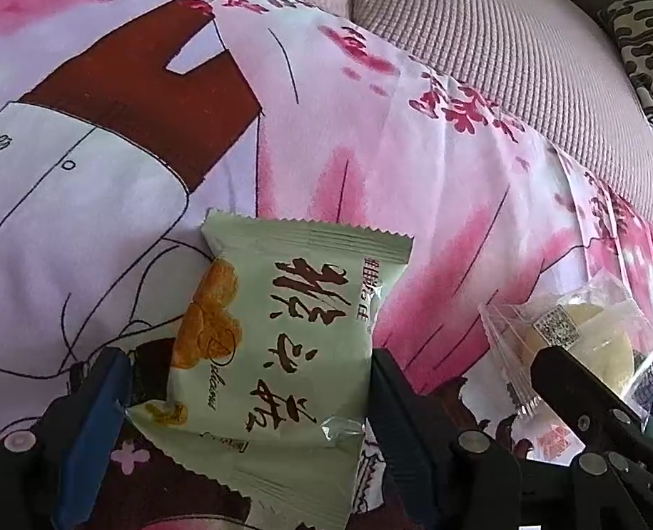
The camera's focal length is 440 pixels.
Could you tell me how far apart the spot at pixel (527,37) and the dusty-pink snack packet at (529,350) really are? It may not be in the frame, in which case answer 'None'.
None

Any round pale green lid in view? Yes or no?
no

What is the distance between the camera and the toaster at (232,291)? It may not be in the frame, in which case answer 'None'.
None

